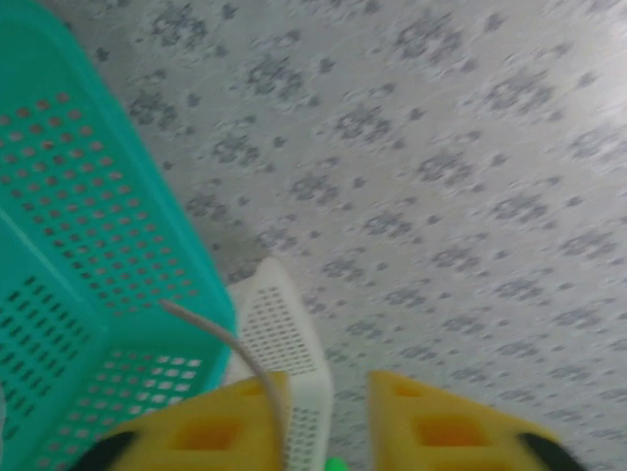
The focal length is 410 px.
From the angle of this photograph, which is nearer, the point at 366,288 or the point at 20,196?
the point at 20,196

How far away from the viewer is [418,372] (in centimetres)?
59.5

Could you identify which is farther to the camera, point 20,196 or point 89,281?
point 89,281

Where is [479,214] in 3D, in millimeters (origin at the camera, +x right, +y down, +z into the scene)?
(166, -21, 402)

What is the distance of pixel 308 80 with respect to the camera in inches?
13.67

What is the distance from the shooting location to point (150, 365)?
312 millimetres

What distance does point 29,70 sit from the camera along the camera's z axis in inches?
8.72

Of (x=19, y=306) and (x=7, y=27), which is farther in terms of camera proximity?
(x=19, y=306)

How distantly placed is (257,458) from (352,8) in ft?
1.061

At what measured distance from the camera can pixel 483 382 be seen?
1.913 ft

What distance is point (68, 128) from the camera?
9.69 inches

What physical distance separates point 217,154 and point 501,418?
0.383 meters

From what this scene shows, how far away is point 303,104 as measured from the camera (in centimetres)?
36.2

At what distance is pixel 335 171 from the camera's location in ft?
1.310

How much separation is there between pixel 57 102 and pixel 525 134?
349 millimetres

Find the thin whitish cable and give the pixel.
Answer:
(218, 330)

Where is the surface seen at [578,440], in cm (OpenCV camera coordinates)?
(43.3, 33.5, 64.1)
